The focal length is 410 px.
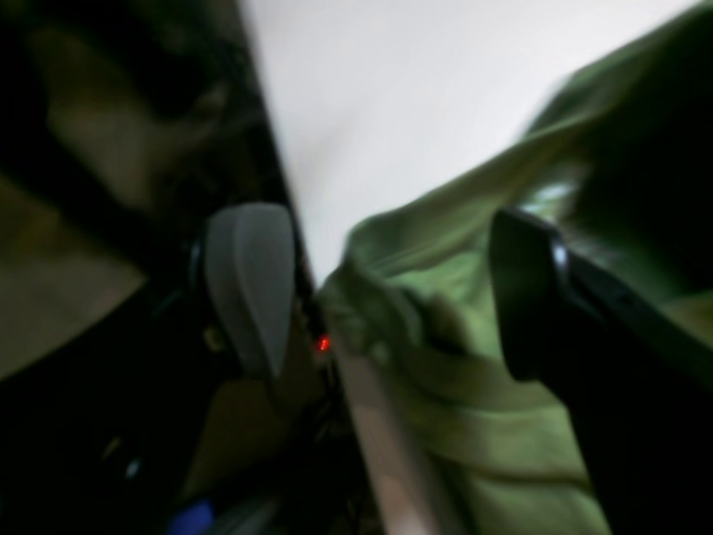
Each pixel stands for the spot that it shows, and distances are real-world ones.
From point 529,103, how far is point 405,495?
176 mm

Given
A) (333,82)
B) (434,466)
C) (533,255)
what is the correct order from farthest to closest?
1. (333,82)
2. (434,466)
3. (533,255)

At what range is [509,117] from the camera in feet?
0.588

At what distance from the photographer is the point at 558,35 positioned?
0.183m

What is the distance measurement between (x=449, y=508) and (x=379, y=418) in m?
0.042

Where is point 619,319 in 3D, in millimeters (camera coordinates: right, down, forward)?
(43, 8, 63)

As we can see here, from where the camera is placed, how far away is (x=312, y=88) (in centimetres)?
19.8

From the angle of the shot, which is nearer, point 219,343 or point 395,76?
point 219,343

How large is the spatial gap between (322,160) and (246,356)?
0.124m

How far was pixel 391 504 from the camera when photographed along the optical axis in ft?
0.521

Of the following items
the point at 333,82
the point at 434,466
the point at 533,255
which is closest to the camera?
the point at 533,255

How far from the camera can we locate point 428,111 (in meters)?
0.186

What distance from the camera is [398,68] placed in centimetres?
19.2

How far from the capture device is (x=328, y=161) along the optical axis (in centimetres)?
19.0

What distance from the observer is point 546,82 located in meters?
0.180

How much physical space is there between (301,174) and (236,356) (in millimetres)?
121

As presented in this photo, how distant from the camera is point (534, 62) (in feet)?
0.598

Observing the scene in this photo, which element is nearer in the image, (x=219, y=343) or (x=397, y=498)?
(x=219, y=343)

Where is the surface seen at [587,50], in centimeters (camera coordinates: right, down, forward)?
(10.7, -10.0, 18.0)

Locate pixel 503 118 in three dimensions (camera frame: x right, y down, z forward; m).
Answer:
(0.067, -0.067, 0.179)

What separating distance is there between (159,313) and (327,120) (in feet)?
0.476

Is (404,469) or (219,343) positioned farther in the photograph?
(404,469)
